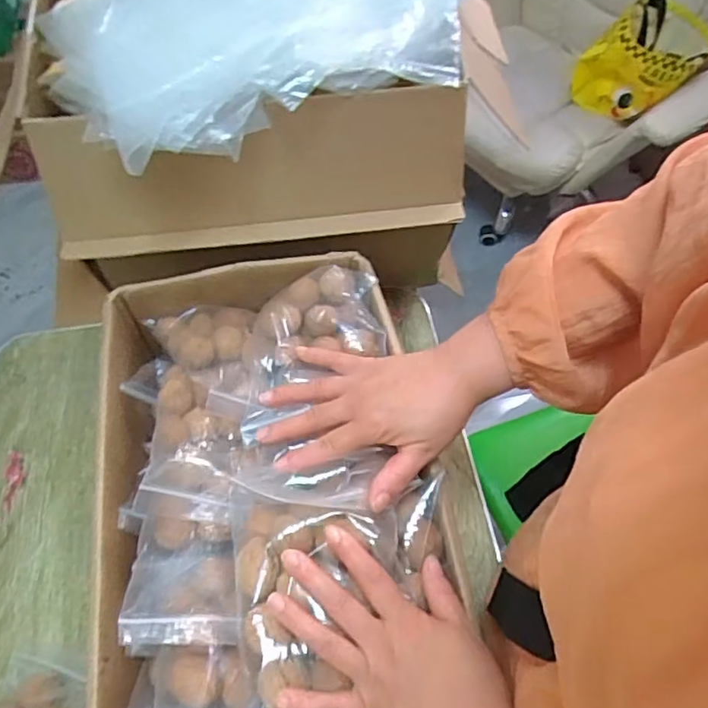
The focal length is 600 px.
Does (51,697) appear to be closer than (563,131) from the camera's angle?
Yes

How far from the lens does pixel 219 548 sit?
18.59 inches

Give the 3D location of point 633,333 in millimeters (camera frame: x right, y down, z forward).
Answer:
(195, -14, 423)

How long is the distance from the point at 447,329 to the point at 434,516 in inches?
53.44

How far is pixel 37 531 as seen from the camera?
1.998 ft

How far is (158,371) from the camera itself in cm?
55.5

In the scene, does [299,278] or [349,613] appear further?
[299,278]

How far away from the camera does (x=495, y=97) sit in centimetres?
145.5

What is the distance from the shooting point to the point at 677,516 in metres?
0.211

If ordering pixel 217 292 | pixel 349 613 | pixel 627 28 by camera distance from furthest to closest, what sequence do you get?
pixel 627 28 > pixel 217 292 > pixel 349 613

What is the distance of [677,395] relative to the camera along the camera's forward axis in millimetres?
236

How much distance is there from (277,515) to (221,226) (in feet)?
0.939

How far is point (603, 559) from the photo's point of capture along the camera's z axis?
24.1 centimetres

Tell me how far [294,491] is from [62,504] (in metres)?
0.331

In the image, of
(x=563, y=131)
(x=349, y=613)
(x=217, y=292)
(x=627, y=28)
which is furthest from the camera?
(x=563, y=131)

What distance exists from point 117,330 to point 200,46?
252 mm

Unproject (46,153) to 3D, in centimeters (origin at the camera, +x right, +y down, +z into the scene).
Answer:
(-26.9, -17.6, 52.1)

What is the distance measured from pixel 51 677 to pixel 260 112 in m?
0.517

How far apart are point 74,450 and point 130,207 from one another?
27.8cm

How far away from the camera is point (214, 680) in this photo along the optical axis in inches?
15.97

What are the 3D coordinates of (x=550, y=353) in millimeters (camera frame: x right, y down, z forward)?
(133, -1, 410)

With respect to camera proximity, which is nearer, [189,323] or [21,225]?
[189,323]

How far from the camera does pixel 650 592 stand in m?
0.218
